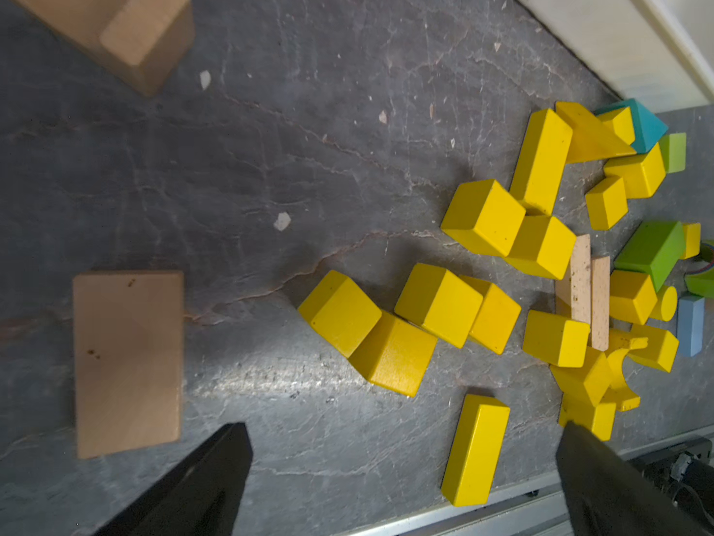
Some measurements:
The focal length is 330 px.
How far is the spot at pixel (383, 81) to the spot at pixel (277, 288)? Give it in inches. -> Approximately 4.3 in.
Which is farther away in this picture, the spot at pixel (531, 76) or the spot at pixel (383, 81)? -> The spot at pixel (531, 76), I'd say.
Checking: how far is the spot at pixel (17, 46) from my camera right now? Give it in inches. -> 4.6 in from the camera.
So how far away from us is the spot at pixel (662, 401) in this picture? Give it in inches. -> That's 13.1 in.
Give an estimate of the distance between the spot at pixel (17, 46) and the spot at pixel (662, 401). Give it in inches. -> Just about 21.5 in.
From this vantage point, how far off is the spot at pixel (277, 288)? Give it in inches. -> Roughly 6.1 in.
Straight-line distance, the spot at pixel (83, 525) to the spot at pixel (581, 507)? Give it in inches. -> 6.8 in
